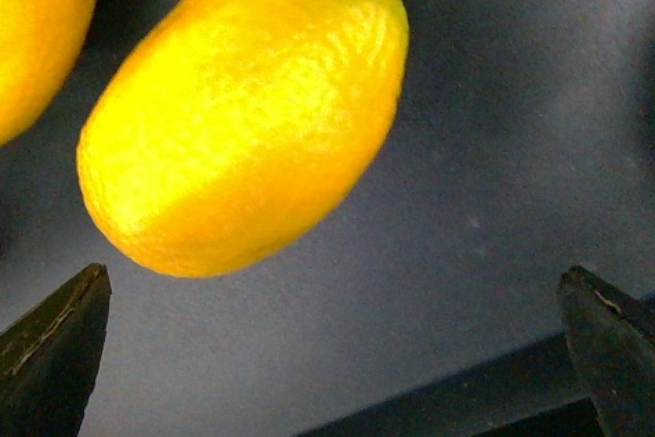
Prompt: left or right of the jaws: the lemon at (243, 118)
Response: left

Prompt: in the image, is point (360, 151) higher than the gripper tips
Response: yes

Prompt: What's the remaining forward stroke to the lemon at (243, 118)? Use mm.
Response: 7

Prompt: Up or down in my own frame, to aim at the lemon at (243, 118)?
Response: up

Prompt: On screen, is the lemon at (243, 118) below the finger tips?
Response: no

